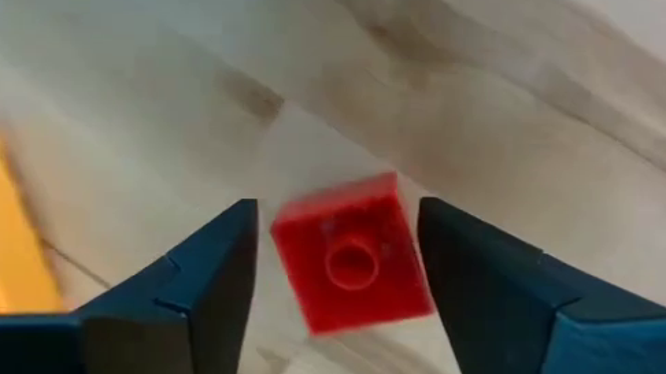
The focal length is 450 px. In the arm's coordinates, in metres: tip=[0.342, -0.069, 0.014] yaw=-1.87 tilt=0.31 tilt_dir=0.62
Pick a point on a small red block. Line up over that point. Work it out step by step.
Small red block: pixel (350, 269)
Going straight down, the gripper lands at: (350, 224)
Offset right in the picture ~ 0.000 m
Offset up in the picture ~ -0.011 m
Picture right, in the arm's axes = (cos(yaw), sin(yaw)) = (cos(-1.87), sin(-1.87)) = (-0.295, -0.956)
Picture up, in the arm's axes = (-sin(yaw), cos(yaw)) = (0.956, -0.295)
Move = offset right * picture right + offset up * picture up = 0.000 * (-0.295, -0.956) + (-0.011) * (0.956, -0.295) = (-0.011, 0.003) m
Target = tip + move = (0.342, -0.069) + (-0.011, 0.003) = (0.331, -0.066) m
Length of the move = sqrt((-0.011)**2 + 0.003**2) = 0.011 m
Lined up to begin with (within 0.02 m)? 0.011 < 0.02, so yes
